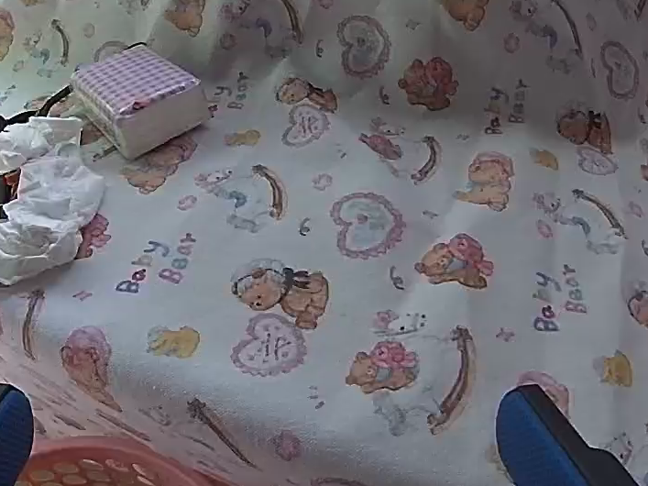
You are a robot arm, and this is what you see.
- Let's figure out how wide the pink checked tissue pack is. Measure in inches. Format: JSON
- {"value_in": 2.3}
- What distance is the white tissue from the camera at, in inches? Format: JSON
- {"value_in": 9.4}
- What distance is there between the pink checked tissue pack at pixel 131,94 and the white tissue at pixel 60,193, in inches? Format: JSON
- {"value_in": 2.8}
